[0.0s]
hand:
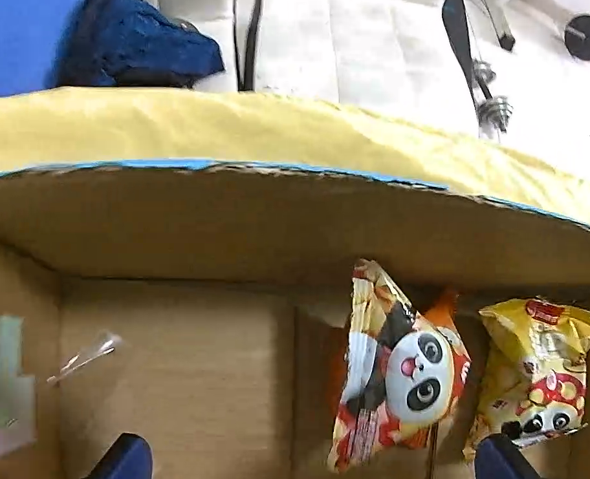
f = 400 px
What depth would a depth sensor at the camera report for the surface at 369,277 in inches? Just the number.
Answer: 6.1
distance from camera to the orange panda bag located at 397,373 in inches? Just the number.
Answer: 5.8
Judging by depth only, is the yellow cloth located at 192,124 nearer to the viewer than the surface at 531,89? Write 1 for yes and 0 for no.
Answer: 1
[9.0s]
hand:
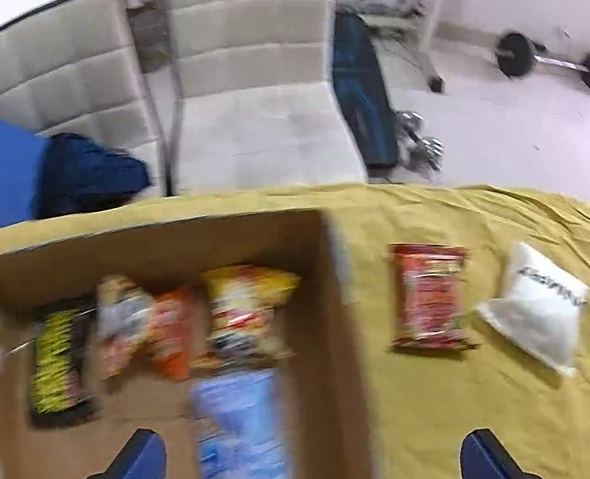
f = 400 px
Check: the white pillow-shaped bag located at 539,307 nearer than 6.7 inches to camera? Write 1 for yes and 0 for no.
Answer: 0
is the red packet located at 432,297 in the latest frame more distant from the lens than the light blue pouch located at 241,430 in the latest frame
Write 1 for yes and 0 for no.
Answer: 1
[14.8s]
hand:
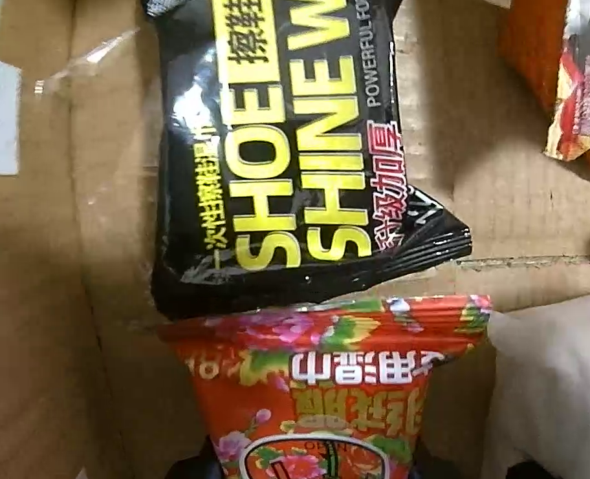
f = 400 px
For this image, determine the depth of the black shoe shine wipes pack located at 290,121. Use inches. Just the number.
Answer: 3.3
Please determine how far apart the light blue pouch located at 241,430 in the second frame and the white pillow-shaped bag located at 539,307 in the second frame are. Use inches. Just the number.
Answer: 12.2
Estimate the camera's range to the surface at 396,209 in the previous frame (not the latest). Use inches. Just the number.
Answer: 17.1
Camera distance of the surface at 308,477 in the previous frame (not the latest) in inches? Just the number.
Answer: 11.4
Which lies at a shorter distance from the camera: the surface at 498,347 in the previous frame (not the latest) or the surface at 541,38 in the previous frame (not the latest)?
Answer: surface at 498,347 in the previous frame (not the latest)
